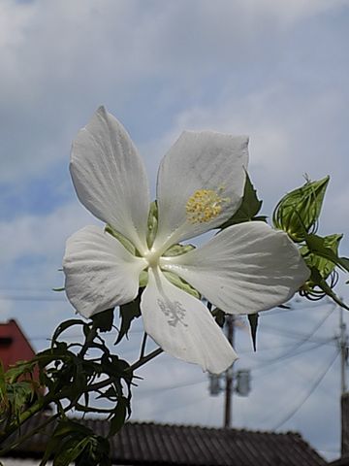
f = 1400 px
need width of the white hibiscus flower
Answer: 5.8 in
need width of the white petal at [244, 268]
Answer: 2.1 in
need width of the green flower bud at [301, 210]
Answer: 1.1 in
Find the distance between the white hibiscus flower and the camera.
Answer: 35.4 in
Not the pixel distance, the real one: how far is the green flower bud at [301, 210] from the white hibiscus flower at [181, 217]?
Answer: 3.0 in
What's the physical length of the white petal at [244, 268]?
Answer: 3.4 in
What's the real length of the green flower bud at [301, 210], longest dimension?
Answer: 1.7 in
